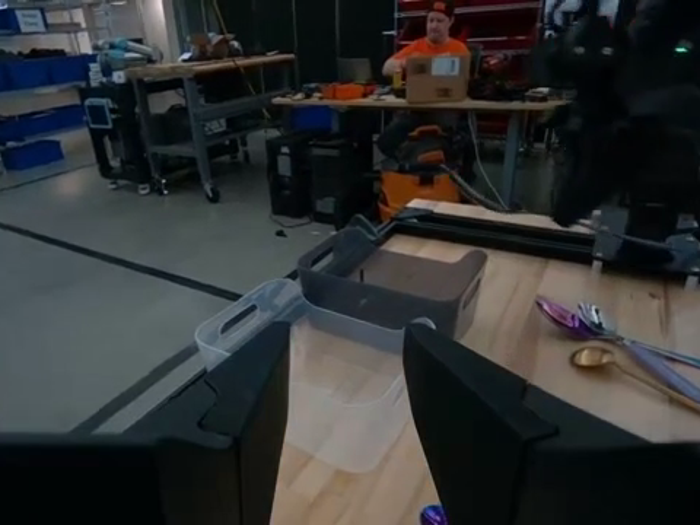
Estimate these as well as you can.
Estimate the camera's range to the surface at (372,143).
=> 3.28 m.
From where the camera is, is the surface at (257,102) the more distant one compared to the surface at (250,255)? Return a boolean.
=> True
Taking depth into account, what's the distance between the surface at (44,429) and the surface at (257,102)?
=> 2.99 m.
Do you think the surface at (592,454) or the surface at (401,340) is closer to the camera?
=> The surface at (592,454).
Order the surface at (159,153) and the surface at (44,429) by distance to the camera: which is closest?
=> The surface at (44,429).
